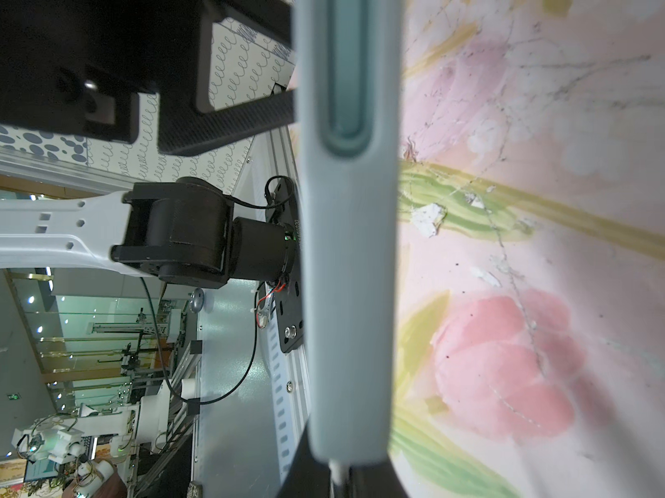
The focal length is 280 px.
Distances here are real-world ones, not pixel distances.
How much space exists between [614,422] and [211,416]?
572 mm

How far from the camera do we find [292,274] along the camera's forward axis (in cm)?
30.5

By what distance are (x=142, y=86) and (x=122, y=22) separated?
0.018m

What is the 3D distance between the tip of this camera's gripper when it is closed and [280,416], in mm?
241

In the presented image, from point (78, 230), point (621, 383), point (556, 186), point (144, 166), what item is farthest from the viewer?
point (144, 166)

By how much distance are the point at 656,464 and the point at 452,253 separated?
3.83 inches

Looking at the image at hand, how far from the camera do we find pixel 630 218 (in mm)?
98

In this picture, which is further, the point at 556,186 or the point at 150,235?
the point at 150,235

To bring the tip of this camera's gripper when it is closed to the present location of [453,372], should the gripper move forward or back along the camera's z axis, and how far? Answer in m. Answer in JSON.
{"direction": "forward", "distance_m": 0.049}

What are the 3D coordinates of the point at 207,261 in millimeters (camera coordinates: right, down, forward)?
(-112, 10, 253)

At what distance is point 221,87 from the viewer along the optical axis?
0.467 m

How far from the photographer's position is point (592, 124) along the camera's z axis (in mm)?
110

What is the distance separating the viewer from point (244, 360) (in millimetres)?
416

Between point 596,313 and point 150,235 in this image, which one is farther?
point 150,235

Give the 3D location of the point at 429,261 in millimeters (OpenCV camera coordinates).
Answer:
(58, 7, 167)

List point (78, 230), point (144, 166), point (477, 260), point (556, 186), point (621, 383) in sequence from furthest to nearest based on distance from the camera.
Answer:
1. point (144, 166)
2. point (78, 230)
3. point (477, 260)
4. point (556, 186)
5. point (621, 383)

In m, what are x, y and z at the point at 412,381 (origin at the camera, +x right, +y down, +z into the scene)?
(0.048, 0.074, 0.167)

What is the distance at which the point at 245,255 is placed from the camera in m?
0.289

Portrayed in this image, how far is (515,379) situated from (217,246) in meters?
0.243

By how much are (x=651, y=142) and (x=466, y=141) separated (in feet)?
0.243

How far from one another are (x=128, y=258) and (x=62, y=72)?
0.579ft

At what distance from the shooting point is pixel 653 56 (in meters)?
0.097

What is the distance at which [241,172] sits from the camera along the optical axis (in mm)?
584

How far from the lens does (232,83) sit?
18.29 inches

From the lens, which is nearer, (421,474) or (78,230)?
(421,474)

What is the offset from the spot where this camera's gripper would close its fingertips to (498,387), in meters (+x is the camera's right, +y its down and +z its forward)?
(0.073, 0.010, 0.031)

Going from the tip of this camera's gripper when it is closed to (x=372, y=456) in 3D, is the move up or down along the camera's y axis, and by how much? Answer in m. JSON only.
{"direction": "up", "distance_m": 0.019}
